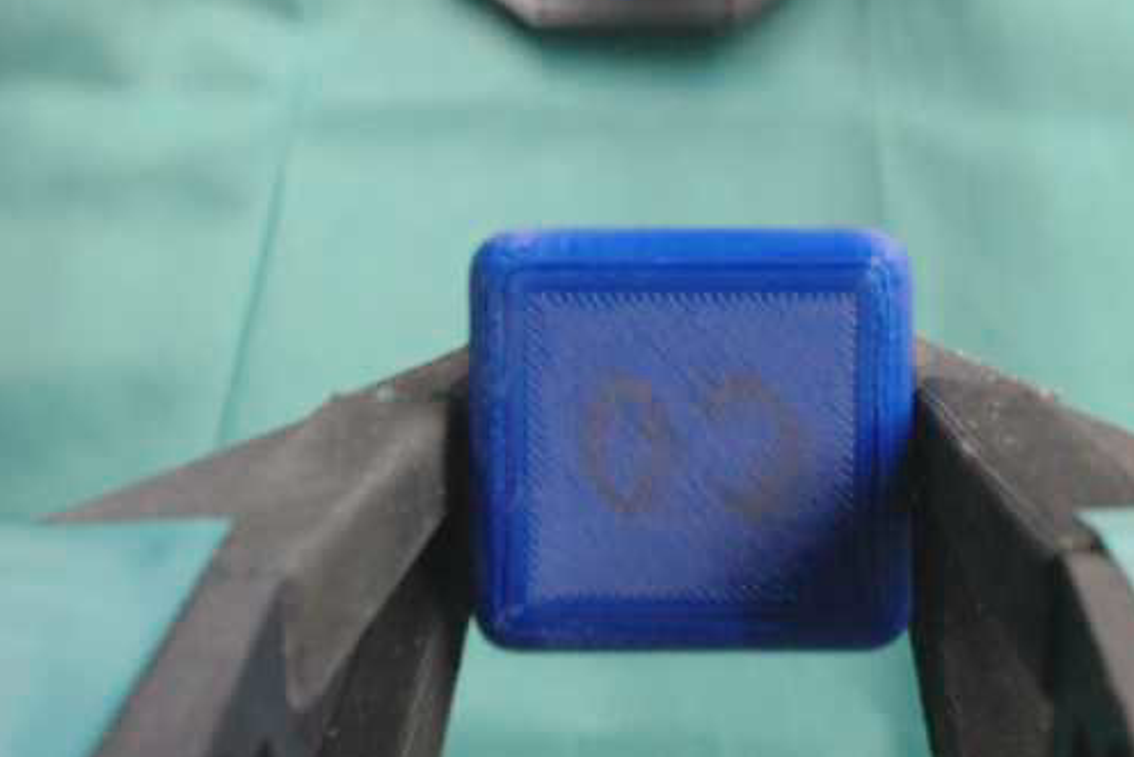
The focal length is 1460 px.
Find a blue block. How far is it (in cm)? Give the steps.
Position in the image: (691, 396)
Edges: (472, 439), (906, 439)
Size in pixels = 906 - 472 = 434 px
Physical size ≈ 4.1 cm
Depth = focal length · physical size / size in pixels = 1460 · 4.1 / 434 = 13.8 cm
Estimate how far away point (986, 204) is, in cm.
57.6
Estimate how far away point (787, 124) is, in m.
0.60
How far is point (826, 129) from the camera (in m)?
0.60
